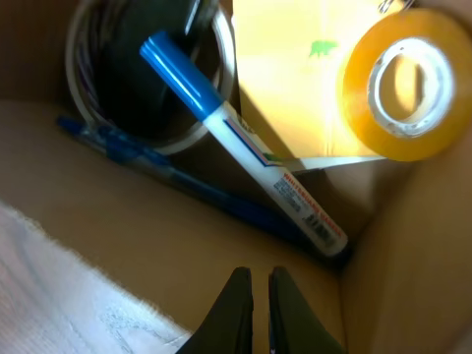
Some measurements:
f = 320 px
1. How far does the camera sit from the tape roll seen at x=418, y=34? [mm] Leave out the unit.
122
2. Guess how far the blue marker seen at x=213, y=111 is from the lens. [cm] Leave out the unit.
13.6
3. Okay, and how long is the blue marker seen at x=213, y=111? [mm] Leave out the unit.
132
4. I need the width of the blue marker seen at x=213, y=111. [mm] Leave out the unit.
14
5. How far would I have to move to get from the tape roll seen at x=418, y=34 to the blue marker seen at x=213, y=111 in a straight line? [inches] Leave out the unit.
3.4
